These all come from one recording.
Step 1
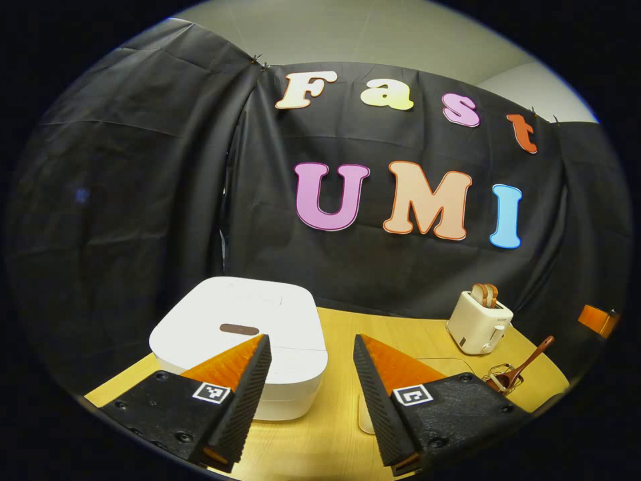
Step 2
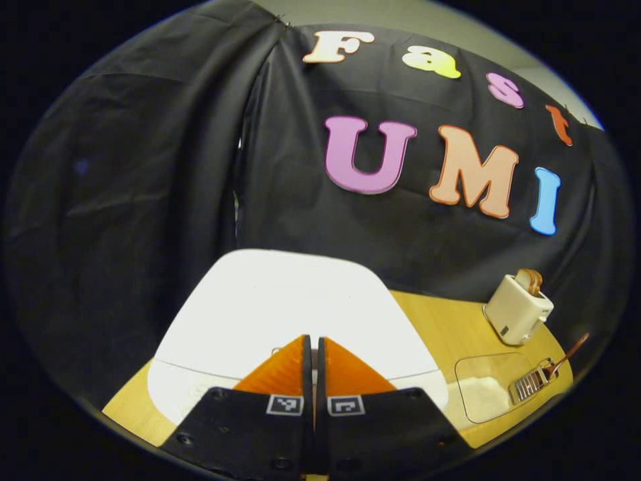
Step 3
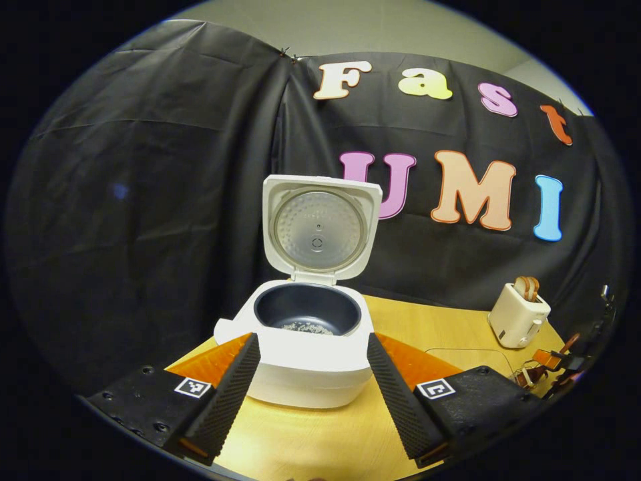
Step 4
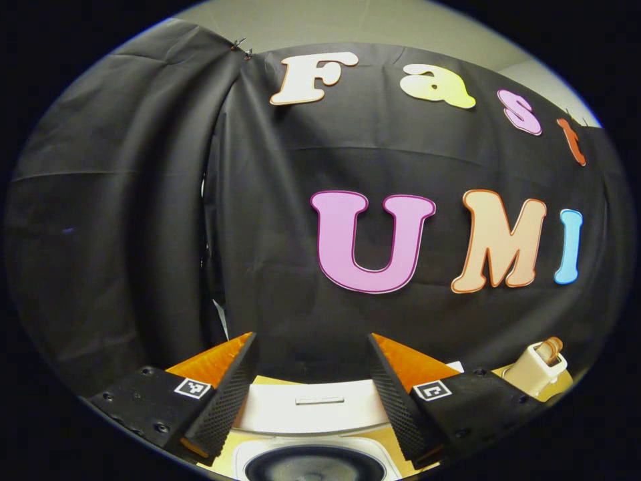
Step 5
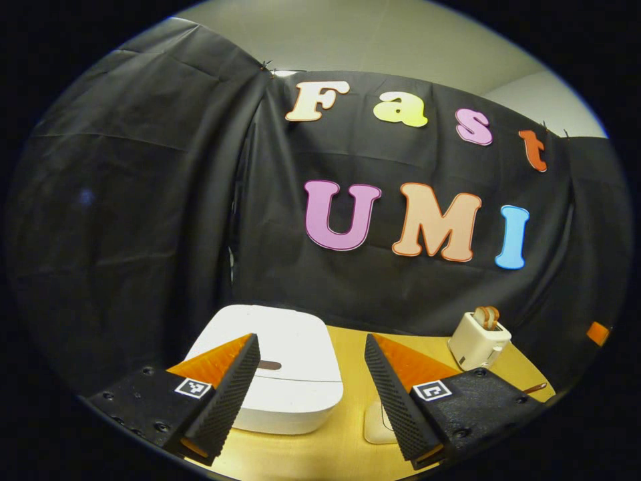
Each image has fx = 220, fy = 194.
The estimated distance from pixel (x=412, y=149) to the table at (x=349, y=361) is 902 mm.
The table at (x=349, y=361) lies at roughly 533 mm from the camera.
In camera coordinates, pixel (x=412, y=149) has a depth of 746 mm.
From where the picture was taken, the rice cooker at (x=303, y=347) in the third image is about 216 mm away.
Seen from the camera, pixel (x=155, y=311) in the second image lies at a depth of 452 mm.
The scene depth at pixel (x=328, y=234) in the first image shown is 825 mm.
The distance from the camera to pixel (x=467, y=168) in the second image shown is 568 mm.
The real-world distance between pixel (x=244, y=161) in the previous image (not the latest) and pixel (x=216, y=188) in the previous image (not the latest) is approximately 112 mm.
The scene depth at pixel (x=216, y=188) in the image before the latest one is 482 mm.
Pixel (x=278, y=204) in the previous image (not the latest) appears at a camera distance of 548 mm.
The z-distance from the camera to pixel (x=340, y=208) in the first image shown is 812 mm.
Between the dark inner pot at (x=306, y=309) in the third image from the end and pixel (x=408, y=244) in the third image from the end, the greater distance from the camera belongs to pixel (x=408, y=244) in the third image from the end.
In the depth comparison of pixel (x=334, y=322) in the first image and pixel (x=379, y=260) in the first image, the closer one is pixel (x=334, y=322) in the first image.
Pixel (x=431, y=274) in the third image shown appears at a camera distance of 747 mm.
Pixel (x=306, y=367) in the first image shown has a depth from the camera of 188 mm.
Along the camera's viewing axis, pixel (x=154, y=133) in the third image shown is 388 mm out.
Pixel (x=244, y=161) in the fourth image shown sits 510 mm from the camera.
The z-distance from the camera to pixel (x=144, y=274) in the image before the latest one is 343 mm.
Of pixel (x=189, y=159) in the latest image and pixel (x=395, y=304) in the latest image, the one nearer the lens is pixel (x=189, y=159) in the latest image.
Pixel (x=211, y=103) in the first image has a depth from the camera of 606 mm.
